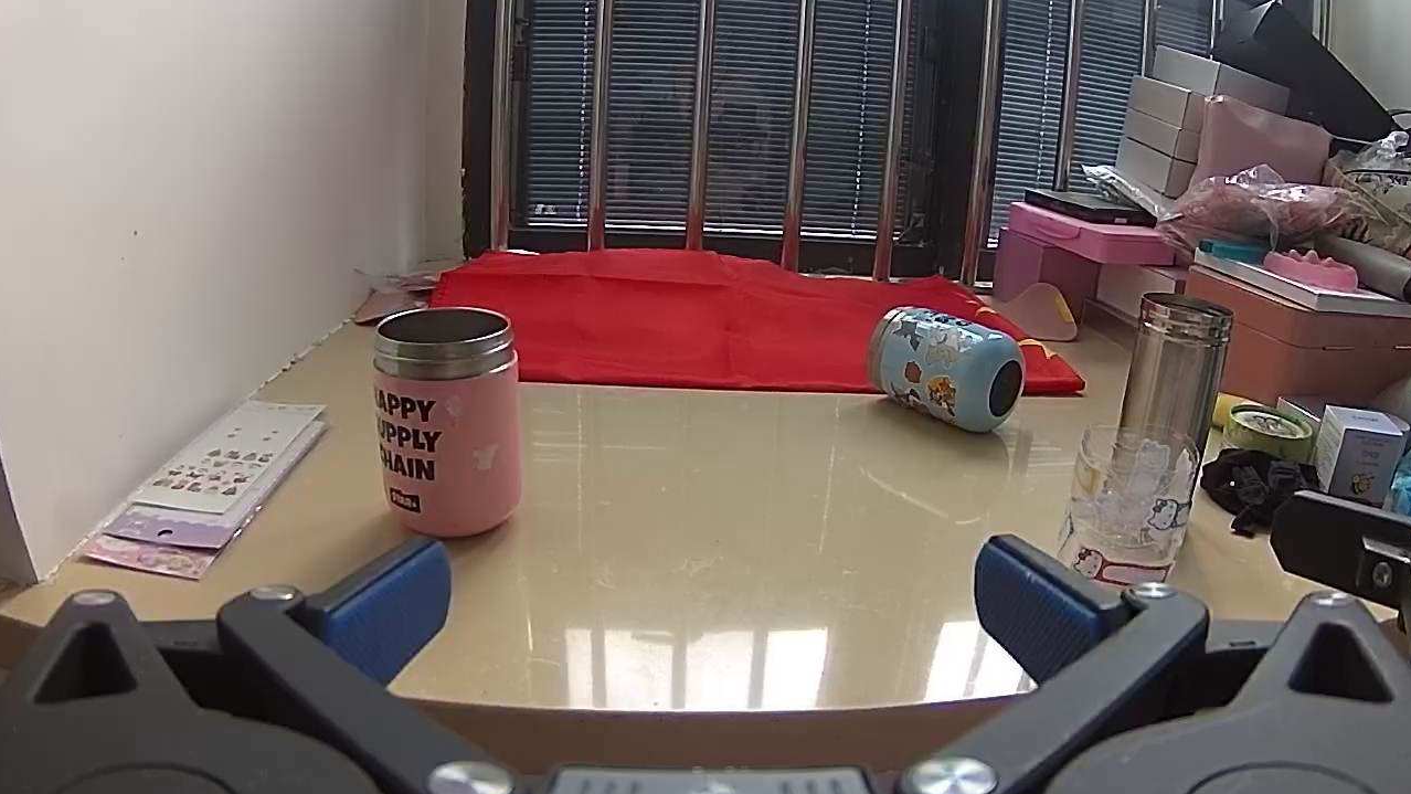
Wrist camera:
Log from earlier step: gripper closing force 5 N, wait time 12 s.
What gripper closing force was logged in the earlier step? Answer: 5 N
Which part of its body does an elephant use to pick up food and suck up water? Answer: An elephant uses its trunk to pick up food and suck up water.
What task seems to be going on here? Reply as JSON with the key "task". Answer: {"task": "picking up or arranging cups on a table with a gripper"}
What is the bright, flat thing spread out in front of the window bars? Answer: A red cloth
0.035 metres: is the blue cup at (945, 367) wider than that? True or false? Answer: true
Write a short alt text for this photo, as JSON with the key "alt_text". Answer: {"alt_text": "An open gripper facing a shiny table with several drink containers, in front of a barred window"}
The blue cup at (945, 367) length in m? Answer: 0.131 metres
